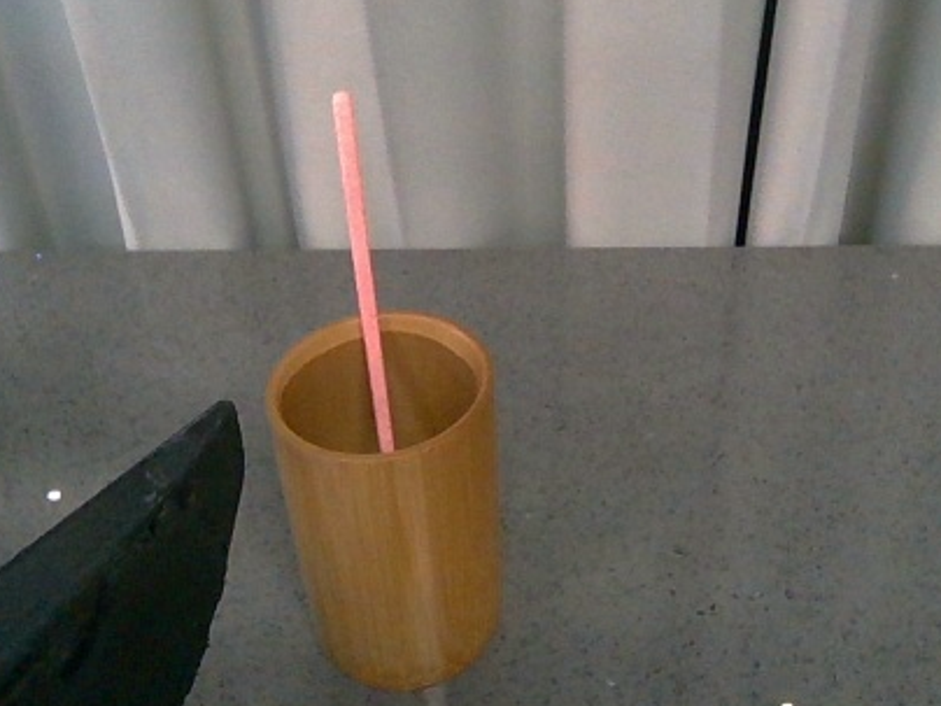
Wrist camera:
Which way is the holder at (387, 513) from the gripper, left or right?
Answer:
left
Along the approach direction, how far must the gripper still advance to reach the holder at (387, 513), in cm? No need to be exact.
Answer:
approximately 14 cm
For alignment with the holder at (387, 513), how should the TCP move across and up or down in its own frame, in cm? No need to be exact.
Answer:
left 6 cm, then down 17 cm
